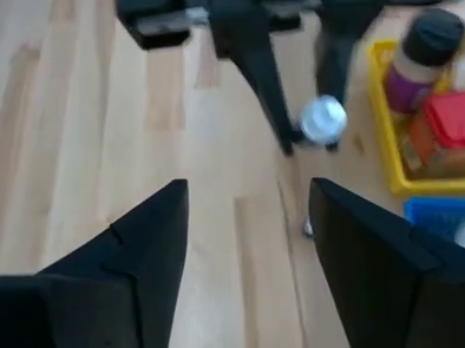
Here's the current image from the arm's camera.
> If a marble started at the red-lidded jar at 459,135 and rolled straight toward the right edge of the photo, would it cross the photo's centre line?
no
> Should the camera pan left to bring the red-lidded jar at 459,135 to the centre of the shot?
no
